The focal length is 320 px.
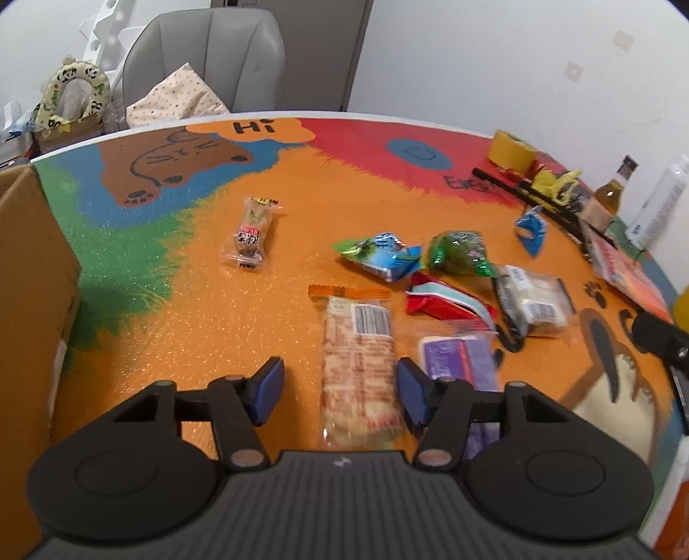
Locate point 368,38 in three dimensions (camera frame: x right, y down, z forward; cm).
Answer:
(15.7, -142.4, 142.5)

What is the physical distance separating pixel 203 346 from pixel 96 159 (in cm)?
29.8

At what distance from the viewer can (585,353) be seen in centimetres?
22.1

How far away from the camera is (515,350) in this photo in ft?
0.682

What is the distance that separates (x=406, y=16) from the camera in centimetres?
109.1

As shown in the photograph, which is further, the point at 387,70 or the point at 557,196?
the point at 387,70

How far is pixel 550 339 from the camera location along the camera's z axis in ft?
0.733

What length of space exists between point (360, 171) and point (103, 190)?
0.882 ft

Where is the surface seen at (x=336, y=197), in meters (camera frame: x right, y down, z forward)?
(-0.004, -0.082, 0.285)

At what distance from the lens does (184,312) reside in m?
0.178

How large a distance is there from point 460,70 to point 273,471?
1.300m

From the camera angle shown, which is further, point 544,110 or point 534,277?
point 544,110

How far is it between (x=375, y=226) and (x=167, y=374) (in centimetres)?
19.6

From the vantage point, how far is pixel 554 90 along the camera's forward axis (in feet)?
2.048

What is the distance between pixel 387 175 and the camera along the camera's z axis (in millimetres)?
334

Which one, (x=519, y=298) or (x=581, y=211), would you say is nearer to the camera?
(x=519, y=298)

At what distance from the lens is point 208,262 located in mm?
207

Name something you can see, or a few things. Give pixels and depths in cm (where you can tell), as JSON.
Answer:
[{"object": "long cracker packet", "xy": [360, 371], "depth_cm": 15.2}, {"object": "cardboard box", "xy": [35, 276]}, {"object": "tabletop", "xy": [241, 328], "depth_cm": 18.0}]
